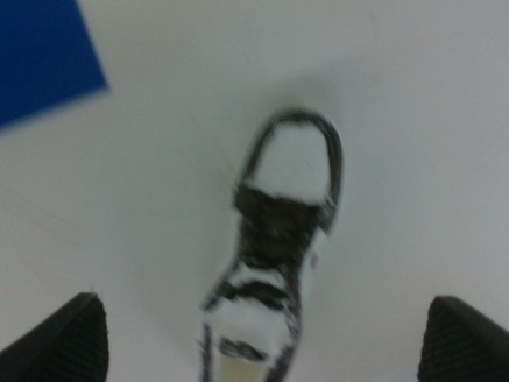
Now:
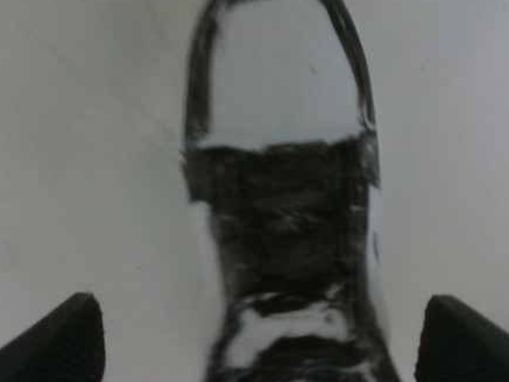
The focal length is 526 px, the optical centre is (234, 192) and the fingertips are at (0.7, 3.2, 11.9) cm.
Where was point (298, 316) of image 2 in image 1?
[264, 272]
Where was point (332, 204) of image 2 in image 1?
[296, 229]
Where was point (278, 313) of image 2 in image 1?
[256, 268]
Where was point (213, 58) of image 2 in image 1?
[266, 146]
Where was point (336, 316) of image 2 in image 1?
[280, 277]
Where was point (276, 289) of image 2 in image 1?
[258, 257]
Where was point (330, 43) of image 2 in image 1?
[322, 158]
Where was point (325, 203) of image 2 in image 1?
[294, 228]
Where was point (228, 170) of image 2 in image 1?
[257, 201]
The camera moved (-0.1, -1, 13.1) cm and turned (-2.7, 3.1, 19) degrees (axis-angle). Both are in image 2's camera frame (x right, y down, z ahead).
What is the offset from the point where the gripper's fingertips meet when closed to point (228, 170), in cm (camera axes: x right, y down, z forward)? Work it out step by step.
Match in image 1: (257, 201)
Lens distortion: small
Without the rotation = (257, 201) rotated by (2.7, -3.1, -19) degrees = (227, 173)
Parallax in y = 173 − 170 = 3 px, too small to triangulate
Estimated depth ≈ 11.6 cm
Right of the camera = (x − centre x) × depth / focal length = (228 − 234) × 11.6 / 526 = -0.1 cm
Down from the camera = (y − centre y) × depth / focal length = (170 − 192) × 11.6 / 526 = -0.5 cm
From the fingertips = (right, down, depth) − fingertips = (-0.1, -0.5, 11.6) − (0.7, 3.2, 11.9) = (-0.8, -3.7, -0.3) cm
Would closing now pinch that exact spot? no
